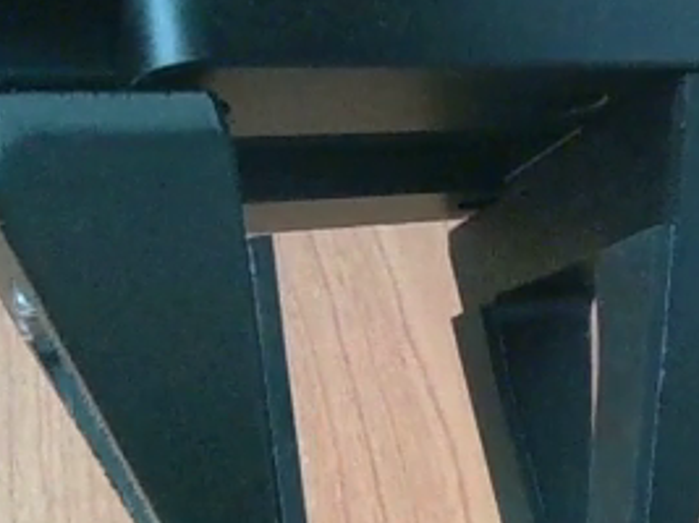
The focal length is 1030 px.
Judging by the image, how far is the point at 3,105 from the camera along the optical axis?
8.2cm

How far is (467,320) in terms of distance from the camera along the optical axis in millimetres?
151

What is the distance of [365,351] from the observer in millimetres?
278

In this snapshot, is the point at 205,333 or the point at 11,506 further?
the point at 11,506

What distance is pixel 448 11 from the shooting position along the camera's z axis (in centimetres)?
9.3

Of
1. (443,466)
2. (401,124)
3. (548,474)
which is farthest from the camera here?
(443,466)

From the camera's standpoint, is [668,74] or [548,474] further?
[548,474]

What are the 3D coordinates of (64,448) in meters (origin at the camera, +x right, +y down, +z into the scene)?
(-0.069, 0.047, 0.271)

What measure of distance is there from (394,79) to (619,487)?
2.00 inches

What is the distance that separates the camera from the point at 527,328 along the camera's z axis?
0.143 meters

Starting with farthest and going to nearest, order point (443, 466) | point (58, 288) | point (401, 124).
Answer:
point (443, 466)
point (401, 124)
point (58, 288)

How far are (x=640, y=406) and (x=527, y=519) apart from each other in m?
0.035

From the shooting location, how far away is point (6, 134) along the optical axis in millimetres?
81

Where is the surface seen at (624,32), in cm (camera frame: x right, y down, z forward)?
(2.7, -2.2, 9.8)

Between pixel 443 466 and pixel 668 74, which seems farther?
pixel 443 466

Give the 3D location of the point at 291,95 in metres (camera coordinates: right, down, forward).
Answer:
(-0.005, -0.015, 0.094)

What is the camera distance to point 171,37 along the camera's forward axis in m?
0.086

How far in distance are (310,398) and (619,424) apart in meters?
0.167

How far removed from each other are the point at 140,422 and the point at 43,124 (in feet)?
0.082

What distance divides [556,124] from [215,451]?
53 millimetres

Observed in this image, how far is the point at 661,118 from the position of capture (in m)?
0.102

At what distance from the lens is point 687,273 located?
102 millimetres
